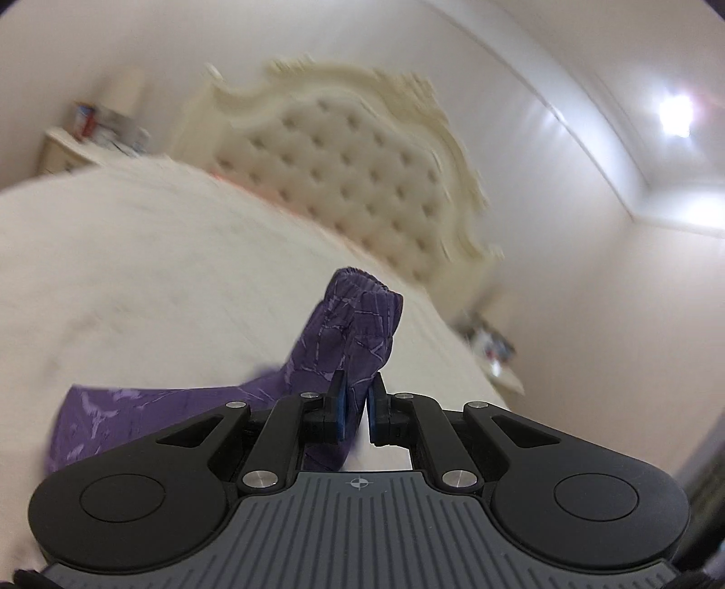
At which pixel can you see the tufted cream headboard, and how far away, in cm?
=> column 354, row 167, 142.4 centimetres
